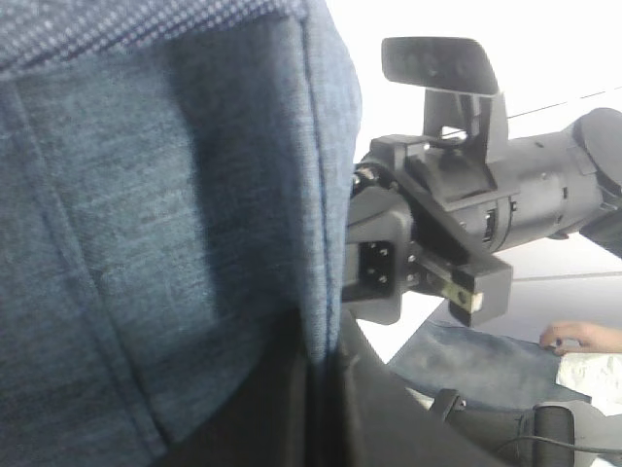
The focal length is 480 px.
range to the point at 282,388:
8.3 cm
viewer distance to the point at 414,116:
66.0 cm
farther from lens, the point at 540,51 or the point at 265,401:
the point at 540,51
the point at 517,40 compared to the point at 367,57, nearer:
the point at 367,57
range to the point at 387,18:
62.7 cm
